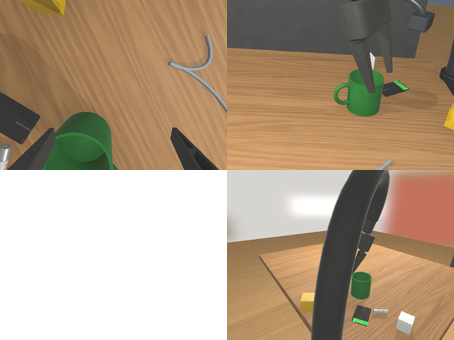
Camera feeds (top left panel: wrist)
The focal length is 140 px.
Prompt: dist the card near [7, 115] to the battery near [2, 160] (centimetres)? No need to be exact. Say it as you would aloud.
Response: Six centimetres.

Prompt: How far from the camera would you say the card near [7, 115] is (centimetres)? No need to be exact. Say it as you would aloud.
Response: Twenty-three centimetres.

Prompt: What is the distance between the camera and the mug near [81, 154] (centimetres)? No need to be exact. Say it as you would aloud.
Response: Twenty-three centimetres.

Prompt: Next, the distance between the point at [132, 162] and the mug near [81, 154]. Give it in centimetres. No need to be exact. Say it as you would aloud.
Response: Eight centimetres.

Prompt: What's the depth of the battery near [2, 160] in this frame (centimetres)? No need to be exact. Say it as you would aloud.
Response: Twenty-two centimetres.

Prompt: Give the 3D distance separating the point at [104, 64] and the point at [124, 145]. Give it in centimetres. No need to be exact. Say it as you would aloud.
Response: Thirteen centimetres.

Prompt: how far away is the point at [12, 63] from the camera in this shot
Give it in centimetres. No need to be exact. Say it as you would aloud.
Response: Twenty-two centimetres.

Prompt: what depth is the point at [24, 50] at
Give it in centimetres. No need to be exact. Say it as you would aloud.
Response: Twenty-two centimetres.

